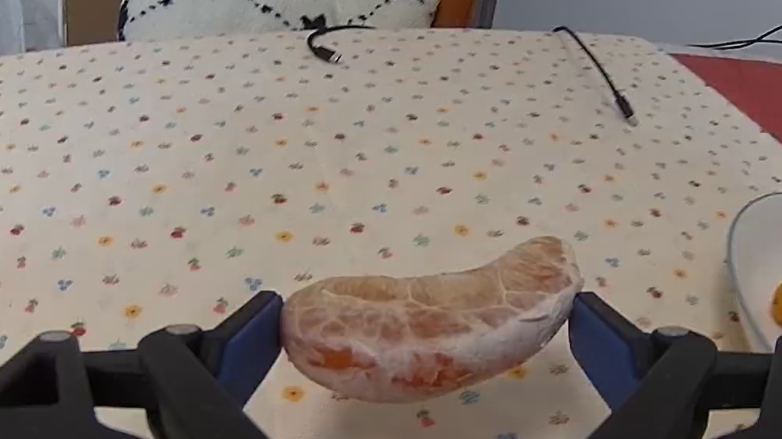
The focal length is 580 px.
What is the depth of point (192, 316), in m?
0.218
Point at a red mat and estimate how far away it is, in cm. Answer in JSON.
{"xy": [771, 98], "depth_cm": 54.5}
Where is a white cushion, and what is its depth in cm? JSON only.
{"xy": [282, 5], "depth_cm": 77.9}
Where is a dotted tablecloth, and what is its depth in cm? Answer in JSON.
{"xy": [204, 175], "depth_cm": 29.9}
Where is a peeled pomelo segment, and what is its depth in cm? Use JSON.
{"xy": [429, 319], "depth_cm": 13.1}
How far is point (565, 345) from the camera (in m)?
0.235
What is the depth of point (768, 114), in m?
0.502
